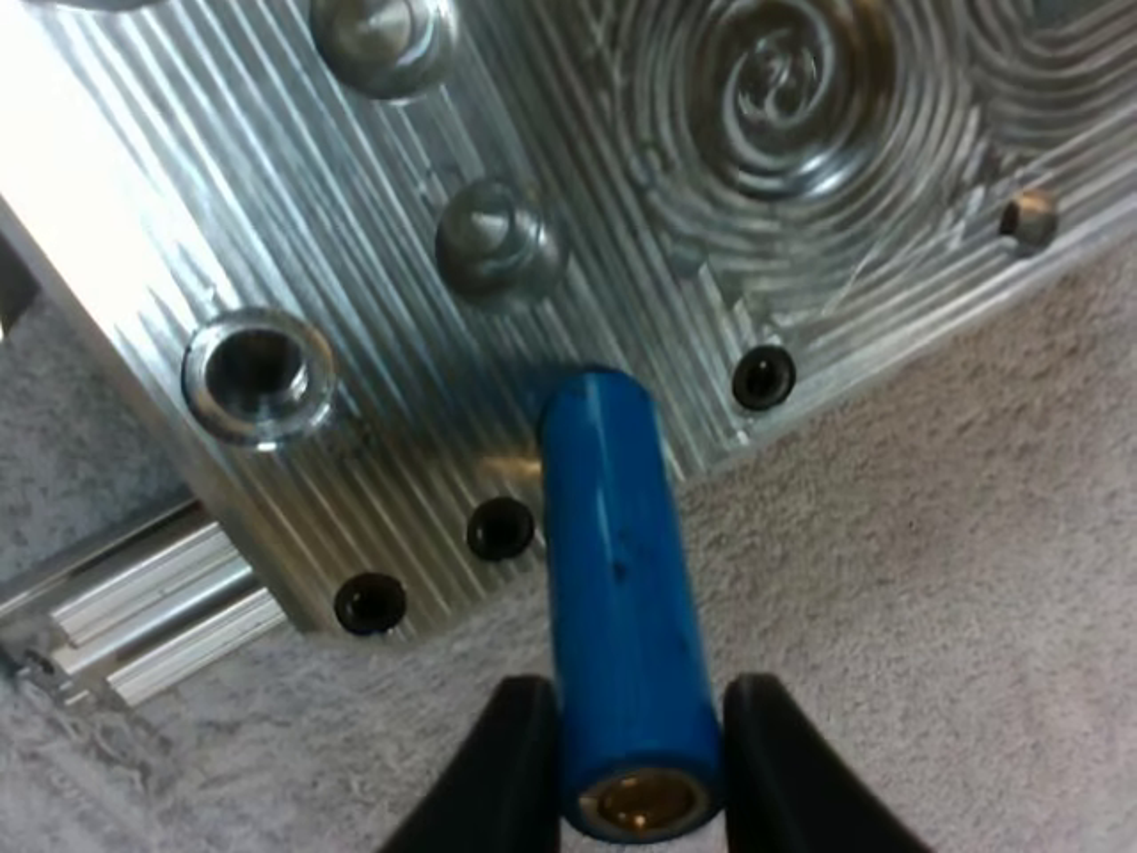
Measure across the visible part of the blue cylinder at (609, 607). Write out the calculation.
Real size: about 1.5 cm
Edge pixels: (552, 611), (692, 602)
Size in the image = sqrt((692 - 552)^2 + (611 - 602)^2) = 140 px
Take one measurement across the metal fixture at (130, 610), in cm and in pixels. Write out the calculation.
Real size: about 3.1 cm
Edge pixels: (91, 542), (172, 684)
Size in the image = sqrt((172 - 91)^2 + (684 - 542)^2) = 163 px
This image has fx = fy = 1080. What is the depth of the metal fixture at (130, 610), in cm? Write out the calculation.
Depth = focal length * real size / size in the image = 1080 * 3.1 / 163 = 20.5 cm
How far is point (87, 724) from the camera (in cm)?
21.5
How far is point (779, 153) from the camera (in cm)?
15.3
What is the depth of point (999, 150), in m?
0.16
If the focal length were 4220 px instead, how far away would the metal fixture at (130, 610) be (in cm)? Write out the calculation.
Depth = focal length * real size / size in the image = 4220 * 3.1 / 163 = 80.3 cm
